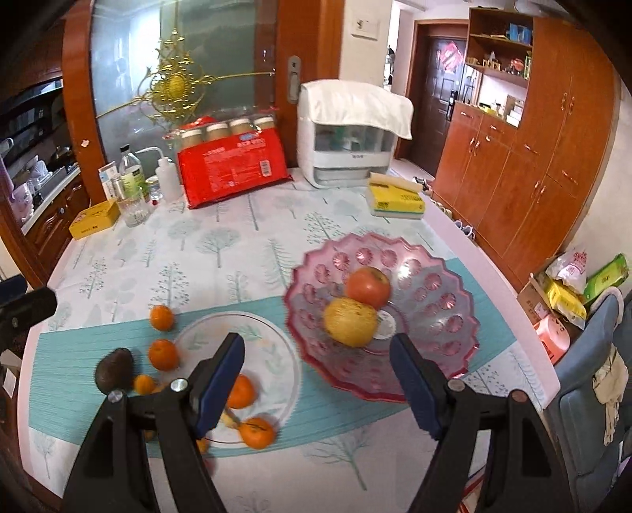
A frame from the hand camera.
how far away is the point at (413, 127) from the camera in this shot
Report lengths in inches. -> 108.5 in
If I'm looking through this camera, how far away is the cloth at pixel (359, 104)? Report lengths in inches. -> 18.9 in
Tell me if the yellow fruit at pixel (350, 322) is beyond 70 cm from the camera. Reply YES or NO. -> NO
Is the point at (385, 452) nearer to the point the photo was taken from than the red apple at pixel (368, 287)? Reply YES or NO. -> YES
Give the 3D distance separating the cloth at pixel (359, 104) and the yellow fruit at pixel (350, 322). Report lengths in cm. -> 51.2 cm
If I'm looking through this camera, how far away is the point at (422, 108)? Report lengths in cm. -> 245.0 cm
